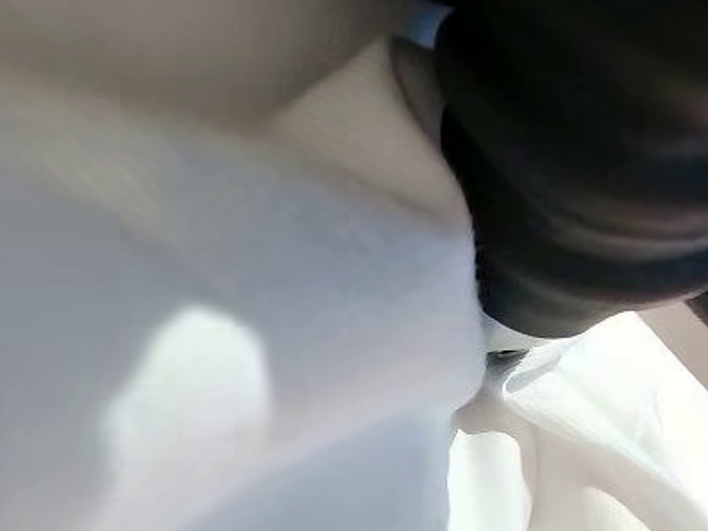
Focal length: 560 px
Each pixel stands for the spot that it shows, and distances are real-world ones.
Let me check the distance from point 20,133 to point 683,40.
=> 9.0 centimetres
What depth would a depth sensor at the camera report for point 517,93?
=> 8.6 centimetres
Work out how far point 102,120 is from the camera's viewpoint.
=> 9.2 centimetres
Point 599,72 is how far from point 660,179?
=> 1.9 centimetres
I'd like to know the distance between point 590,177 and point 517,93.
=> 1.7 centimetres
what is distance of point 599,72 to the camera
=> 7.7 centimetres
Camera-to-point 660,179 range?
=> 8.4 centimetres
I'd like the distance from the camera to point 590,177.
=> 8.8 centimetres
